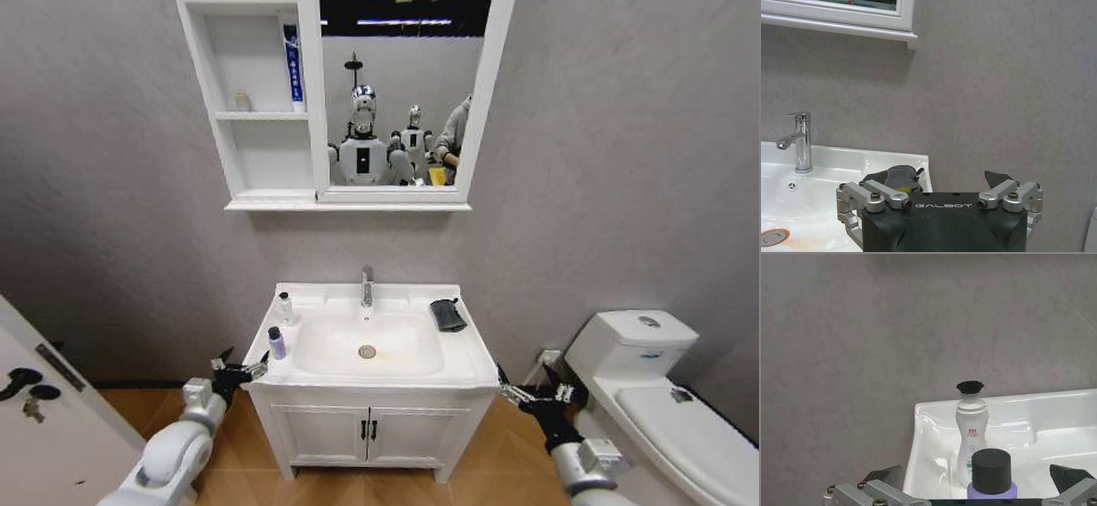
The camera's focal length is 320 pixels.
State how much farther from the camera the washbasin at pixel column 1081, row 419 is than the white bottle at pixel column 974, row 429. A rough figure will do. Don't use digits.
Seventeen centimetres
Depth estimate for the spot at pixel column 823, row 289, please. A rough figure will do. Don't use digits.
Fifty-eight centimetres
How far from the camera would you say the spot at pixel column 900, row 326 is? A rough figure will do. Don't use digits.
Fifty-nine centimetres
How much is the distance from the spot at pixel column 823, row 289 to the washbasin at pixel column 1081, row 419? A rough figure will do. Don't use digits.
Fifty-two centimetres
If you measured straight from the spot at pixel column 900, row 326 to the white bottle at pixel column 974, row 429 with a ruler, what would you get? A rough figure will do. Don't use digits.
Twenty-six centimetres
